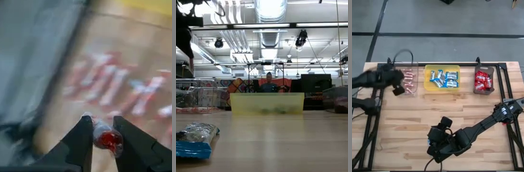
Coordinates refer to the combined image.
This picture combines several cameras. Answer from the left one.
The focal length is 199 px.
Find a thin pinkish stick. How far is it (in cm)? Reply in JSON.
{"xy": [108, 138], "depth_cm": 9.0}
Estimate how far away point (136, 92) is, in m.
0.30
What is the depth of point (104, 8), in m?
0.36
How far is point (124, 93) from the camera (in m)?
0.31
